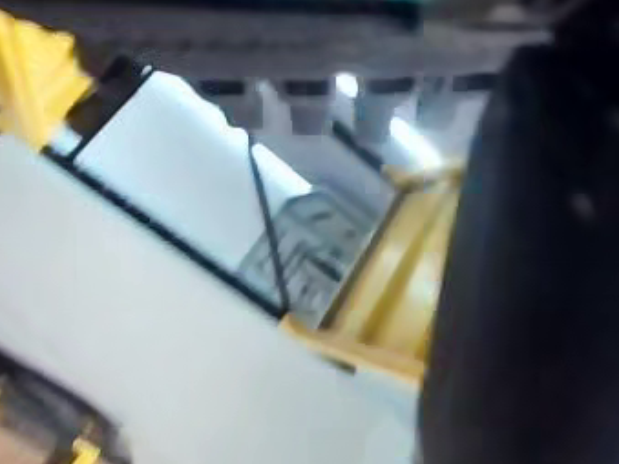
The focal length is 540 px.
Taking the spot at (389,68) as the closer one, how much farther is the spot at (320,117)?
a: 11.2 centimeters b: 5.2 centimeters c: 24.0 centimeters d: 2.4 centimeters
d
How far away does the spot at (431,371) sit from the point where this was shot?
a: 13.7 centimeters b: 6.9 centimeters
b
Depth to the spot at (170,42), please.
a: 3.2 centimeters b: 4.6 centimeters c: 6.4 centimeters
c
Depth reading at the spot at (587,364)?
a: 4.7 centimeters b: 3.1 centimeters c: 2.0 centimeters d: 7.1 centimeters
a
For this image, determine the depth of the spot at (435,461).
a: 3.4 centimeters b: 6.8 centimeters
b
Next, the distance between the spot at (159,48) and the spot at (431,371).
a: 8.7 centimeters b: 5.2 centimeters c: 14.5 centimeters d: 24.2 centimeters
b
